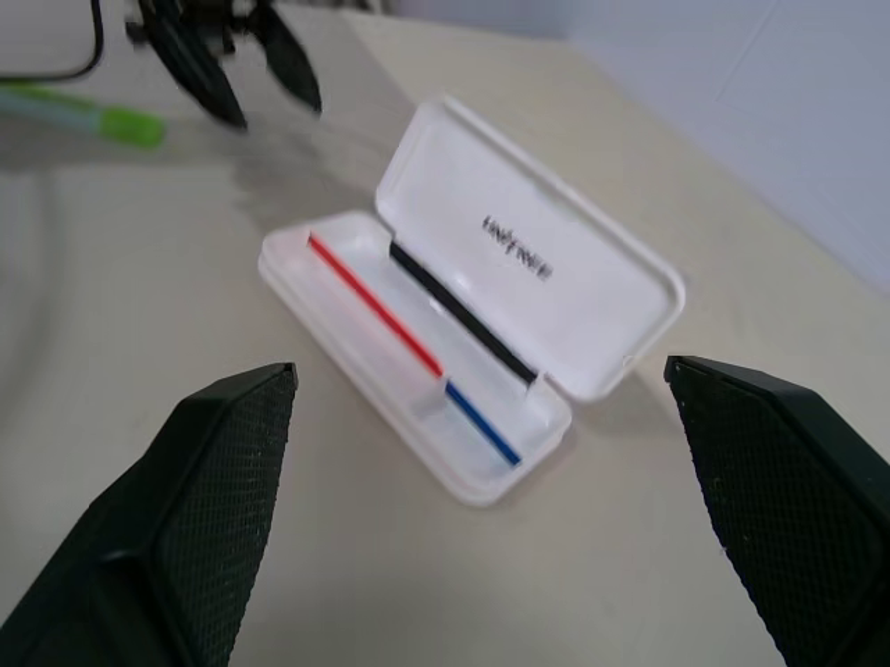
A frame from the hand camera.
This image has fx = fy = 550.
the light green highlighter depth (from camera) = 0.391m
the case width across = 0.156m
